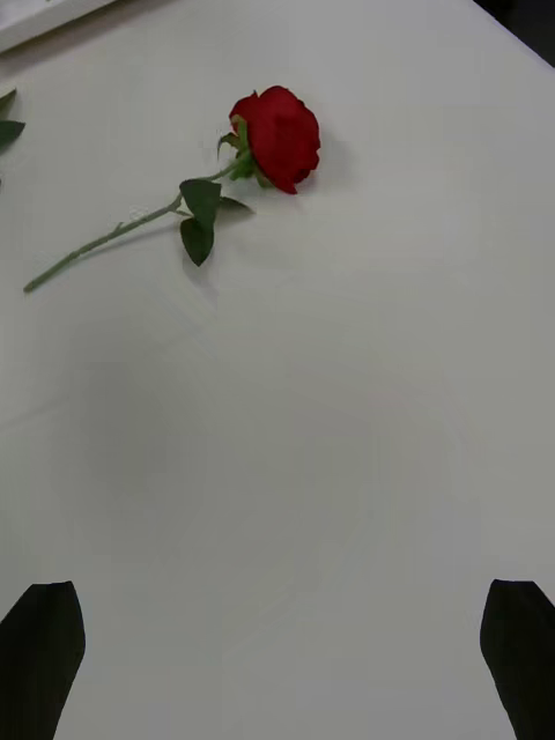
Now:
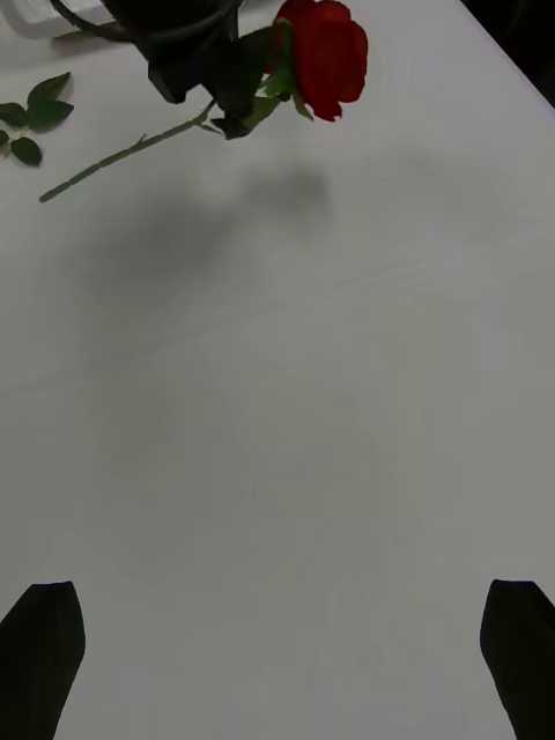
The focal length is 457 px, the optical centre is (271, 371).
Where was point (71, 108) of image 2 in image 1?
[22, 125]
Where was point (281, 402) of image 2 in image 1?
[278, 396]
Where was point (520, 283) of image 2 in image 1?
[512, 232]
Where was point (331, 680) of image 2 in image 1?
[370, 677]
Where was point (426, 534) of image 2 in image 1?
[448, 511]
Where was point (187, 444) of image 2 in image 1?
[188, 453]
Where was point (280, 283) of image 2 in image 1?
[260, 272]
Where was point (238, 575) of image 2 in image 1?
[259, 581]
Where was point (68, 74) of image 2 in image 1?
[14, 92]
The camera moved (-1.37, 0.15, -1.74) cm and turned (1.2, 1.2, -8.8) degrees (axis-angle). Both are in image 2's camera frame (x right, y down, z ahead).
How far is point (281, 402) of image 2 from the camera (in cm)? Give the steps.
In image 1: (278, 396)
Lens distortion: small
Without the rotation = (278, 396) rotated by (-1.2, -1.2, 8.8) degrees = (264, 406)
Parallax in x = 264 - 281 = -17 px
Pixels from centre = 264 - 271 = -7 px
Depth = (focal length × move right - pixels from centre × move ahead) / parallax = (457 × (-1.37) - (-7) × (-1.74)) / (-17) = (-626.09 - 12.18) / (-17) = -638.27 / (-17) = 37.5 cm
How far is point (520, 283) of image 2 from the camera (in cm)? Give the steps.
In image 1: (512, 232)
Lens distortion: small
Without the rotation = (512, 232) rotated by (-1.2, -1.2, 8.8) degrees = (516, 281)
Parallax in x = 516 - 520 = -4 px, too small to triangulate
Depth ≈ 40.6 cm
